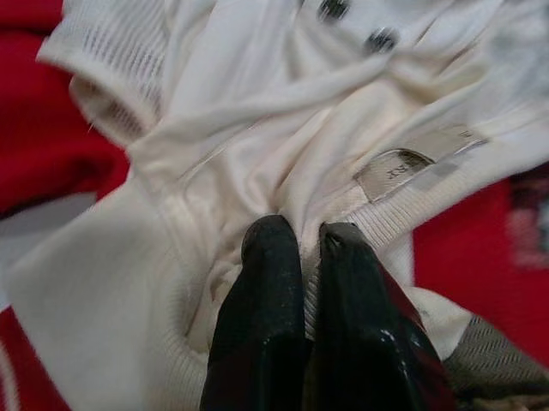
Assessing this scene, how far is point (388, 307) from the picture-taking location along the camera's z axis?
0.203ft

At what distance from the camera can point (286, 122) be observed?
111 mm

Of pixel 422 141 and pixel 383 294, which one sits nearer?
pixel 383 294

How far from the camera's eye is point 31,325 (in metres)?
0.088

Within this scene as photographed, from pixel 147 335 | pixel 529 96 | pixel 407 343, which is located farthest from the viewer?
pixel 529 96

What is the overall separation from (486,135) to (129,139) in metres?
0.111

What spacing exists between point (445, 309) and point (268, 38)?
0.321 ft

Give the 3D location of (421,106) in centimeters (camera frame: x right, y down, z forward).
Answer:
(4.7, -3.4, 11.7)

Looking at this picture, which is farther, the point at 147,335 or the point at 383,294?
the point at 147,335

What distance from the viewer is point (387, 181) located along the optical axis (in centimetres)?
10.3

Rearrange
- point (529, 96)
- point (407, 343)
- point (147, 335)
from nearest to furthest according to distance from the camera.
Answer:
1. point (407, 343)
2. point (147, 335)
3. point (529, 96)

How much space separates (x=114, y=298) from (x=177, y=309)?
0.018 meters

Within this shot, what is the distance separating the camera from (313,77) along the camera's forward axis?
111mm

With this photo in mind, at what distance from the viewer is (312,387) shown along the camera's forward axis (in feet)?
0.231

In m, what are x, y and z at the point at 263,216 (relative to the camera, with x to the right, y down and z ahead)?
(-0.005, 0.002, 0.097)

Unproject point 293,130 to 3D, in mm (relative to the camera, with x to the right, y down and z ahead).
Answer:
(4, -25, 111)

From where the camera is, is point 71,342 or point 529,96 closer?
point 71,342

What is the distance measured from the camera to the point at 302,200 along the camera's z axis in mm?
96

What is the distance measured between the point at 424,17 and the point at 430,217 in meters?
0.070

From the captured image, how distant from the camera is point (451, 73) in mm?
115

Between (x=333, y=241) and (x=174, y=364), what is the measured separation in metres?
0.048

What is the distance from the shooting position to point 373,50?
11.4 centimetres
